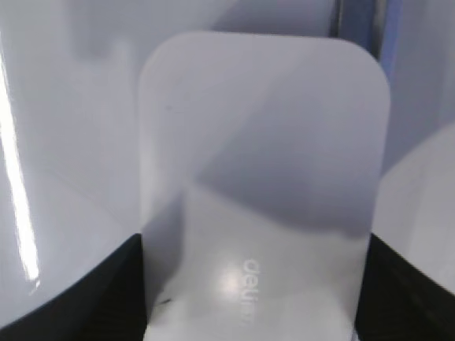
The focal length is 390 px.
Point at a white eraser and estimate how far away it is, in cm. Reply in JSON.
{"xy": [260, 180], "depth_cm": 9.9}
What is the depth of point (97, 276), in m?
0.089
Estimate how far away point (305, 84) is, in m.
0.094
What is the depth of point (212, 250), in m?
0.105
